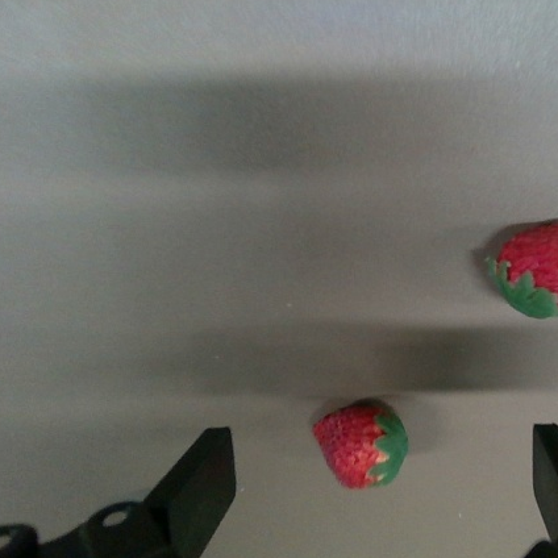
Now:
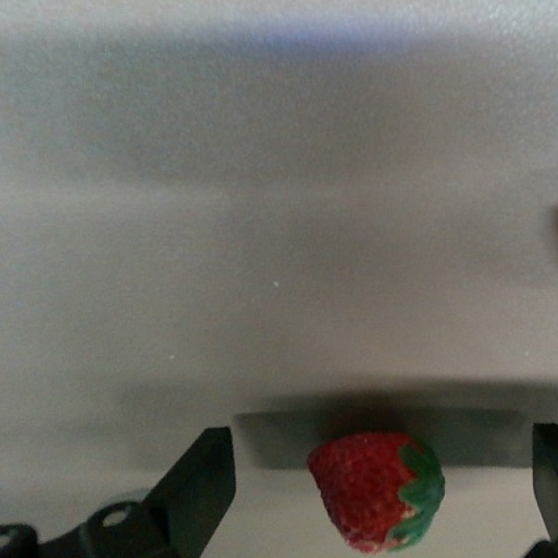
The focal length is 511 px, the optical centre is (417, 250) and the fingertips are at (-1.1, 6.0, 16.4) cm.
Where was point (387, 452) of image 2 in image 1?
[366, 419]
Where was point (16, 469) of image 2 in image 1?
[106, 397]
